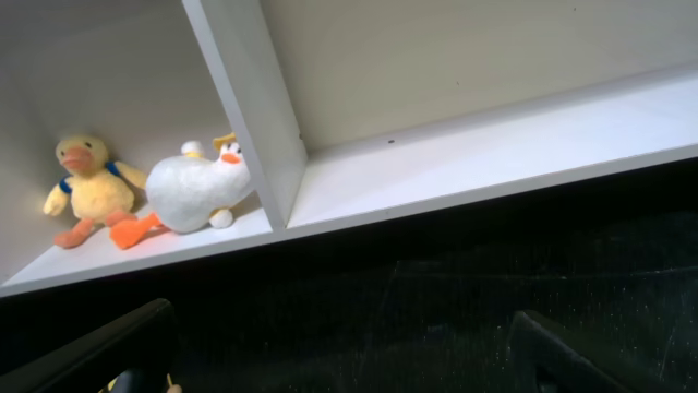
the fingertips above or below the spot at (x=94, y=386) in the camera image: above
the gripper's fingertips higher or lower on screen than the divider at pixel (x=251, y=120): lower
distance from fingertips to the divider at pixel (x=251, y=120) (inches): 9
